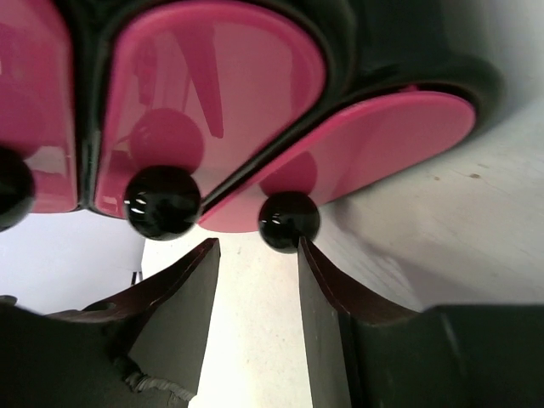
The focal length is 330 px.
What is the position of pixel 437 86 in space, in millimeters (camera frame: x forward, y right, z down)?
(89, 44, -33)

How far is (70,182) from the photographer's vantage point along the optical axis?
145 mm

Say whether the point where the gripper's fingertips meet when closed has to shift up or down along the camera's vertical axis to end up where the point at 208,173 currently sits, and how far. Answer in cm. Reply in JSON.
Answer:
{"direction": "up", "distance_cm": 3.1}

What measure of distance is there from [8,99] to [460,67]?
120 mm

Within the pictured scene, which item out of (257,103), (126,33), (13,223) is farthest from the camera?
(13,223)

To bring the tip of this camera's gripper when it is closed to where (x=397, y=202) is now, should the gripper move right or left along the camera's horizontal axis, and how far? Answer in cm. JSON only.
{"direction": "right", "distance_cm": 6.1}

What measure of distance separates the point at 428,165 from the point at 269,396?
7.13 inches

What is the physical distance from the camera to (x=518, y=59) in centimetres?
10.7

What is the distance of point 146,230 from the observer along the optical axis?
5.20 inches

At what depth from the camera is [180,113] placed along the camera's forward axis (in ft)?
0.319

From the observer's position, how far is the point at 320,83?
86 mm

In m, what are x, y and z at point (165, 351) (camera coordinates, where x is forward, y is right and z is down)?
(0.077, -0.025, 0.033)

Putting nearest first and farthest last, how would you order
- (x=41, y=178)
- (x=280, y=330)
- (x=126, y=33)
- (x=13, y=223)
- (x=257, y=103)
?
(x=126, y=33)
(x=257, y=103)
(x=13, y=223)
(x=41, y=178)
(x=280, y=330)

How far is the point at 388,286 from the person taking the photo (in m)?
0.145

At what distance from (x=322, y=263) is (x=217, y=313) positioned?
242mm

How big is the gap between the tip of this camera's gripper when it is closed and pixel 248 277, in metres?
0.129

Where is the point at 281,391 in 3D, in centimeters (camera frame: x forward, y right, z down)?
(21.1, 0.6, 11.6)

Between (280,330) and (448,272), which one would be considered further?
(280,330)

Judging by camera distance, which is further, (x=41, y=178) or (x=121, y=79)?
(x=41, y=178)

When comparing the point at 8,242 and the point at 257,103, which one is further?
the point at 8,242

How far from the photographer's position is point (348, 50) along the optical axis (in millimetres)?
77

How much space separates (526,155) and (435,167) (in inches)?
1.25

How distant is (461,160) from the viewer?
0.122 m

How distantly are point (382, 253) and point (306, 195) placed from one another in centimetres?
4.4

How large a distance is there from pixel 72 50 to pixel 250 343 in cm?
23.1

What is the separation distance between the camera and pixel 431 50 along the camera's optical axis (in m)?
0.080

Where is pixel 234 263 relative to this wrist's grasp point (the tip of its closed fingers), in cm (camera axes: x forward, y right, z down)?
(15.0, -2.8, 3.2)
